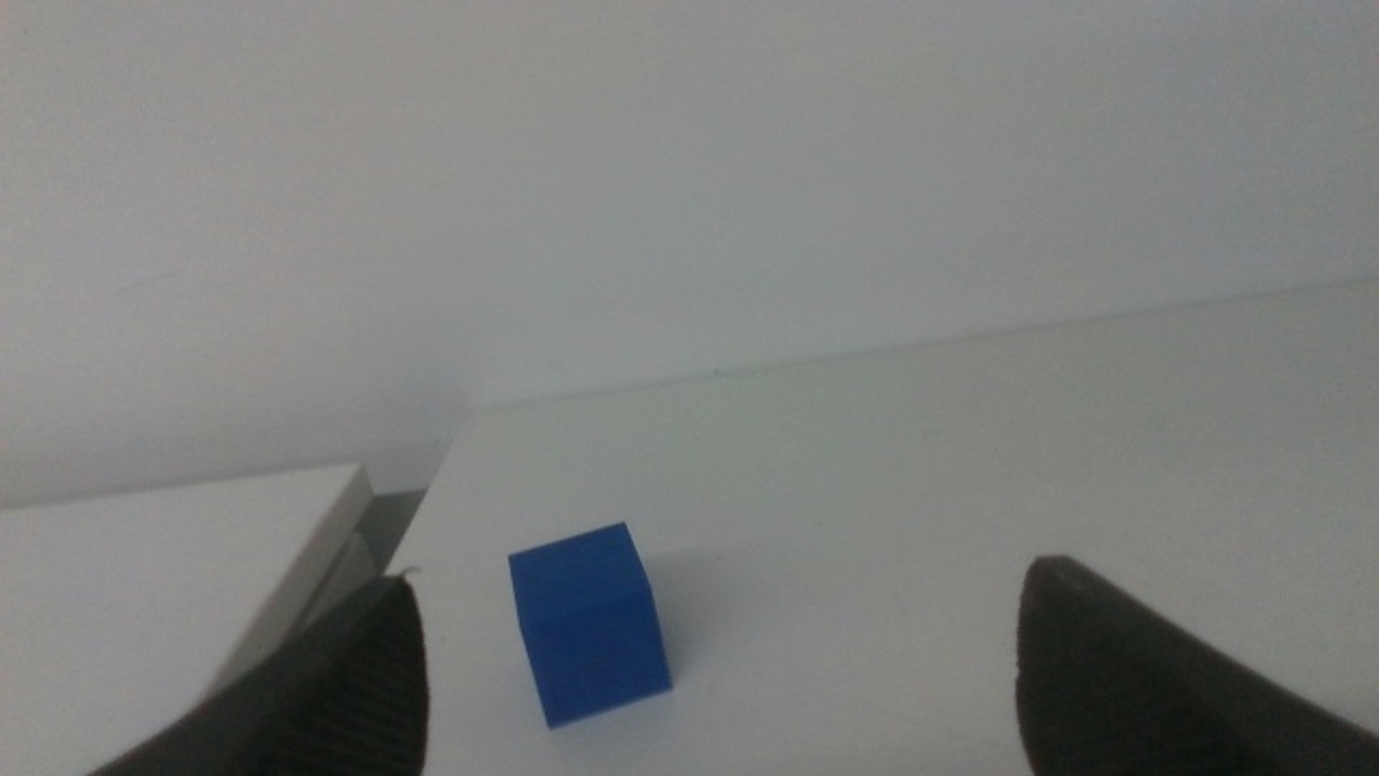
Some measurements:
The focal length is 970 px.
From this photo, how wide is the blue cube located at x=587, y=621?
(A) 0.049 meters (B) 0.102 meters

A

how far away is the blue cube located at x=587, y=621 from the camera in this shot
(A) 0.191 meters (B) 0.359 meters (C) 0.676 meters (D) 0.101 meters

B

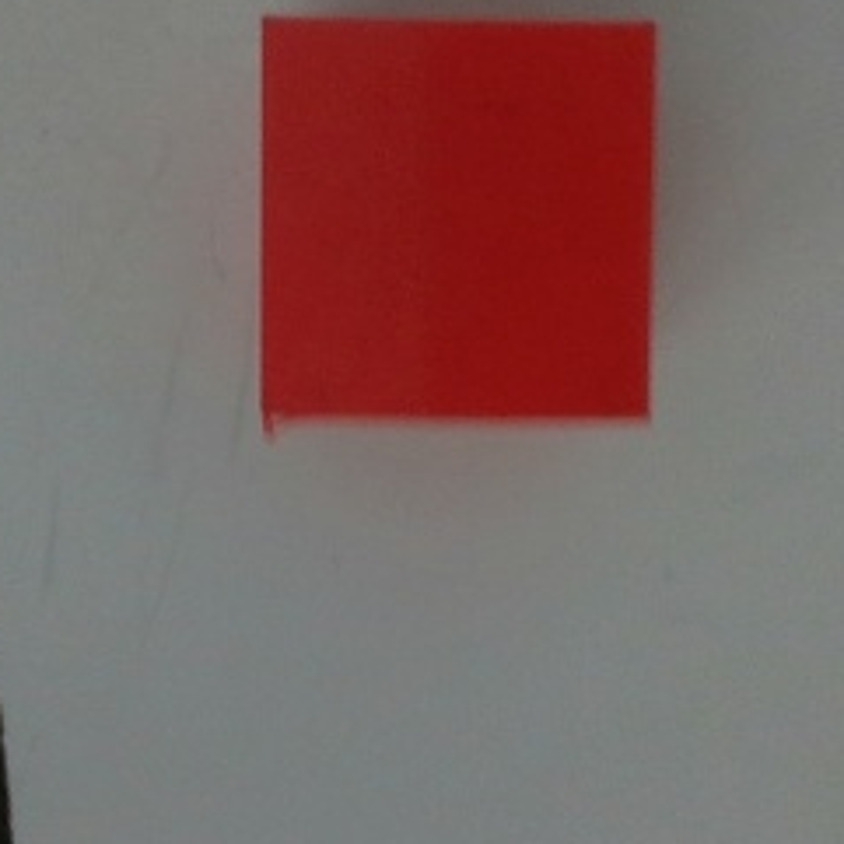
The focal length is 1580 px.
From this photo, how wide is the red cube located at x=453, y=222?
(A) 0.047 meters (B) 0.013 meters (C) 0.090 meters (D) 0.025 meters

A

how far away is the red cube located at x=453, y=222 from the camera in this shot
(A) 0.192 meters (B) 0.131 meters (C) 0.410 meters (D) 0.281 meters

A

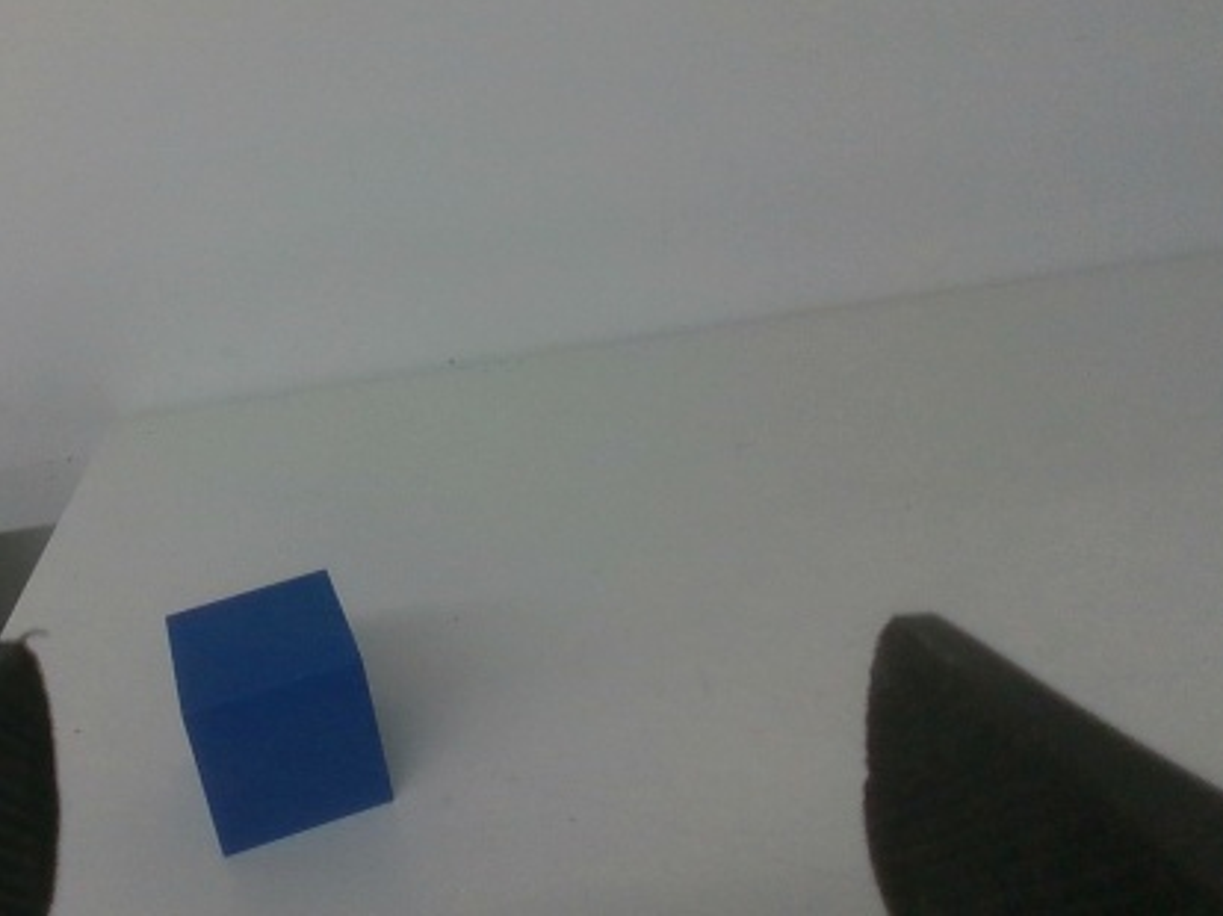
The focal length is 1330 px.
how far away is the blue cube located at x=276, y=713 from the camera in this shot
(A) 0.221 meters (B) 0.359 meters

B

